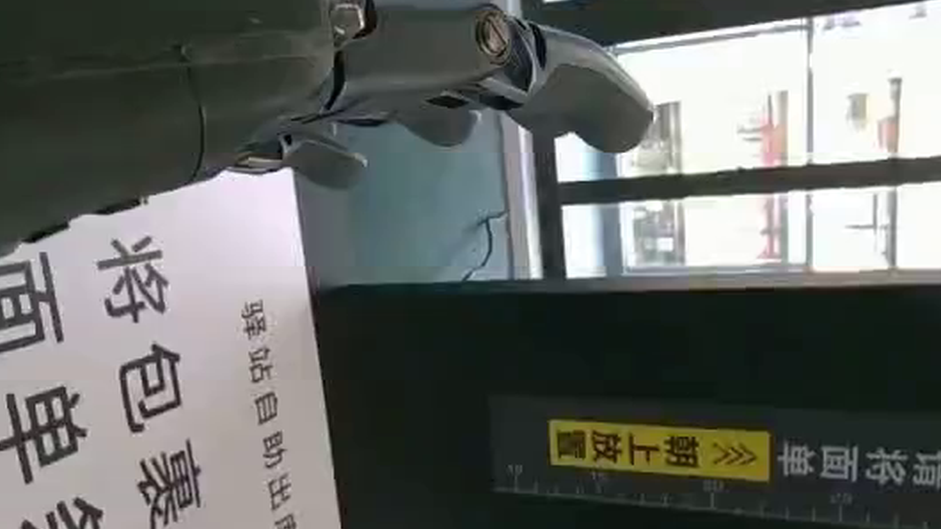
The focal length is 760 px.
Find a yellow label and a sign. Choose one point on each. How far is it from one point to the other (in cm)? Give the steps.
Yellow label: pixel (638, 448), depth: about 28.1 cm
Sign: pixel (863, 469), depth: about 25.0 cm
Gap in the image plane: about 6.8 cm
Depth gap = 28.1 - 25.0 = 3.1 cm
Total distance = sqrt(gap in the image plane^2 + depth gap^2) = sqrt(6.8^2 + 3.1^2) = 7.5 cm
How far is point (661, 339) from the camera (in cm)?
27.0
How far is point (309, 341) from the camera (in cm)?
32.5
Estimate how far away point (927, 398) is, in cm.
23.8
